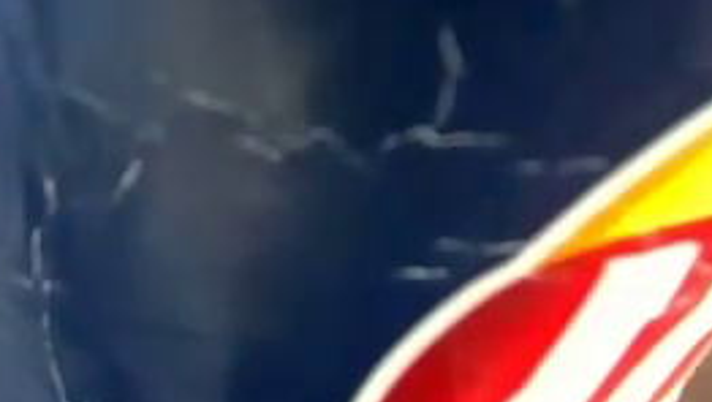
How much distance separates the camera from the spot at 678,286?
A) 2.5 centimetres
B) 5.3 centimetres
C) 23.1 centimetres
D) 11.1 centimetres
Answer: B
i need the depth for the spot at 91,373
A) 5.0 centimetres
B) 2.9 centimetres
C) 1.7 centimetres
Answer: A
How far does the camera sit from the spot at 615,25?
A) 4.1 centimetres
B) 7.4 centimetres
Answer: A
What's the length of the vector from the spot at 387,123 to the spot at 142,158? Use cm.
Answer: 1.1 centimetres
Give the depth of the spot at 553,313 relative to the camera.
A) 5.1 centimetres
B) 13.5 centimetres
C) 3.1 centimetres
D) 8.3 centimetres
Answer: A
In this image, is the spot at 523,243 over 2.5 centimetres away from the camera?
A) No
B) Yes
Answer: B
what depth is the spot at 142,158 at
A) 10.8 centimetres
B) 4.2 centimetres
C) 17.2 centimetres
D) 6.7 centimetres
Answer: B
